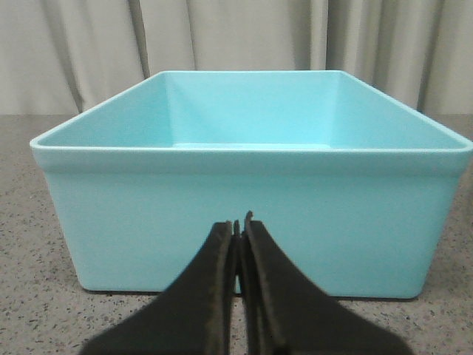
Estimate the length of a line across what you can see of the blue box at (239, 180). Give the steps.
True size ~ 21.7 cm
Opposite edges: (46, 176), (456, 186)
Size in the image = sqrt((456 - 46)**2 + (186 - 176)**2) = 410 px
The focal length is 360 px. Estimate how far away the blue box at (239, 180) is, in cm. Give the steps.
Depth = focal length * true size / size in the image = 360 * 21.7 / 410 = 19.1 cm
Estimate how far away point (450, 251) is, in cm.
27.3
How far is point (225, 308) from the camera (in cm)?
8.5
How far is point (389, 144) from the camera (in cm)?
28.5
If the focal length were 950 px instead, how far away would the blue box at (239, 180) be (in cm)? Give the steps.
Depth = focal length * true size / size in the image = 950 * 21.7 / 410 = 50.3 cm
